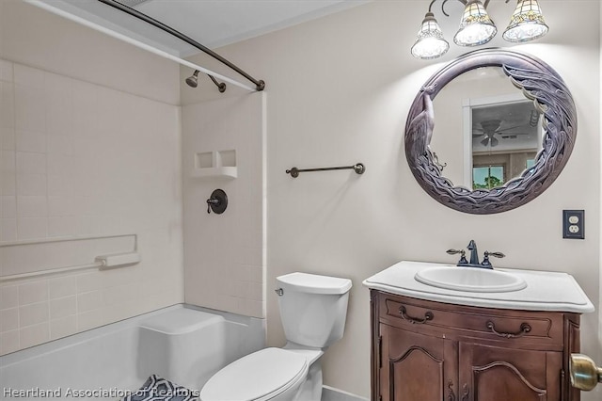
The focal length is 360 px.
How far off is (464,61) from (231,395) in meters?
1.86

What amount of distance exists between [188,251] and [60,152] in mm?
1088

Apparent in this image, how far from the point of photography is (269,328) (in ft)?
7.90

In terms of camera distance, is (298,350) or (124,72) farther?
(124,72)

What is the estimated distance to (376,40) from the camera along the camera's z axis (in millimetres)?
2018

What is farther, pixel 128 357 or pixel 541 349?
pixel 128 357

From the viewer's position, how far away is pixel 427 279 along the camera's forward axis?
1.48 meters

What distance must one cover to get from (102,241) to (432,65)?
86.0 inches

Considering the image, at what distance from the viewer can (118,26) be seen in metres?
2.41

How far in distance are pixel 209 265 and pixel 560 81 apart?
2.32m

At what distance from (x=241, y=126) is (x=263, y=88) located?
30cm

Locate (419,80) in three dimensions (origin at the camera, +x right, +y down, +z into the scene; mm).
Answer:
(621, -626, 1887)

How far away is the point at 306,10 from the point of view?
2201 millimetres

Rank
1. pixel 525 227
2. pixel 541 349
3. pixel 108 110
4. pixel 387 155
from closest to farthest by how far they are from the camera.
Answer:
pixel 541 349 < pixel 525 227 < pixel 387 155 < pixel 108 110

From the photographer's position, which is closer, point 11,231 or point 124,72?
point 11,231

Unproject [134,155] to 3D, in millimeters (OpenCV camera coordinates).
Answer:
(-1145, -306, 2480)

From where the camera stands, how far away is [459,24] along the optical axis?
1780 mm

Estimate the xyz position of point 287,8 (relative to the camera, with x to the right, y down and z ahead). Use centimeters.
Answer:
(-8, -116, 218)

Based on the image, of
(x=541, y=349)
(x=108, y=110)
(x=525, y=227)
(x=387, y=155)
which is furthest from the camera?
(x=108, y=110)

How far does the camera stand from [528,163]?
64.3 inches

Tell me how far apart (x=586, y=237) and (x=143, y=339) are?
8.21ft

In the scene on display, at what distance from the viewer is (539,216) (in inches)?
64.2

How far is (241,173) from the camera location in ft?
8.18
